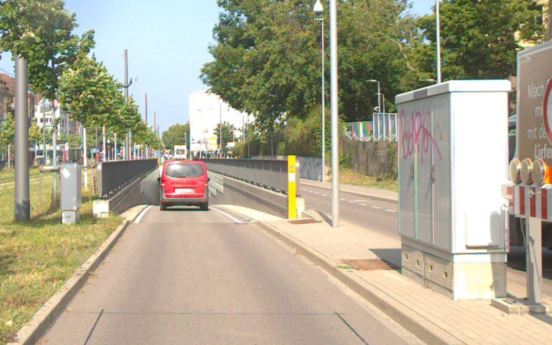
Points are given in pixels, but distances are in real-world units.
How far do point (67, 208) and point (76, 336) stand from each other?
13.0 m

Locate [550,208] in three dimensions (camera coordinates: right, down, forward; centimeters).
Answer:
(234, 29, 769)

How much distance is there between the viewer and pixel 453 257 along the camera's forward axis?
9.29 meters

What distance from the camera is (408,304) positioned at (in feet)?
29.8

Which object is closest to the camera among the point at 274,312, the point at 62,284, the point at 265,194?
the point at 274,312

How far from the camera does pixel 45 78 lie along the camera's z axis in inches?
961

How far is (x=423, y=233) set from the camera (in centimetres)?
1029

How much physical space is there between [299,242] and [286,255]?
95cm

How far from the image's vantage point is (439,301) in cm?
917

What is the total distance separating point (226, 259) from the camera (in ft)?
46.3

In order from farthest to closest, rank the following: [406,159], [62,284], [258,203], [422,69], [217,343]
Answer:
[422,69], [258,203], [406,159], [62,284], [217,343]

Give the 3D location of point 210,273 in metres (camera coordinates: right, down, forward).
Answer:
(-0.91, 1.34, 12.19)

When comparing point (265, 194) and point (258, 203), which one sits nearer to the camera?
point (265, 194)

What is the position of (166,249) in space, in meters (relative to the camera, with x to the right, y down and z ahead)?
(-2.00, 1.34, 15.83)

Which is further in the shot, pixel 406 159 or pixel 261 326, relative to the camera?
pixel 406 159

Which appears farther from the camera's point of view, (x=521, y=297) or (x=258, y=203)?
(x=258, y=203)

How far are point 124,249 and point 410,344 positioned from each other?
882 cm

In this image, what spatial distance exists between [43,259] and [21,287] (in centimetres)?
325

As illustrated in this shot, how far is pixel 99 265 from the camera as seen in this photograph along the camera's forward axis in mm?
12483

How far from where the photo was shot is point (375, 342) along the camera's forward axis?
7761 mm

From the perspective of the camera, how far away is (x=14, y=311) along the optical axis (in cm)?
805

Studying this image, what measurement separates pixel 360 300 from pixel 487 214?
5.98 feet

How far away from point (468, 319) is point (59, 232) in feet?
37.9
